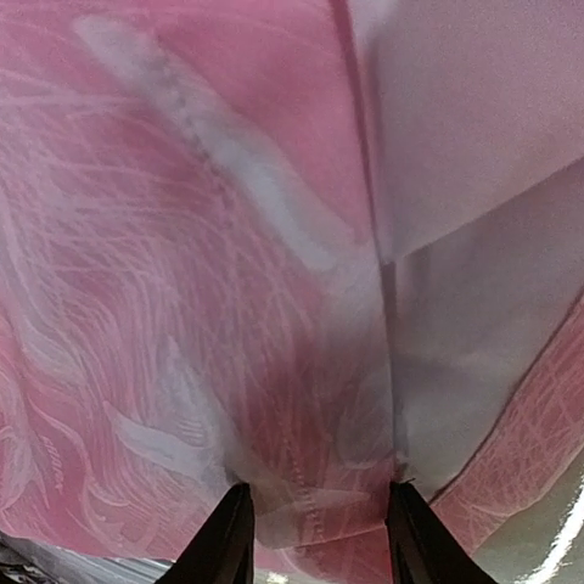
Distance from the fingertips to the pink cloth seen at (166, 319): 5.8 cm.
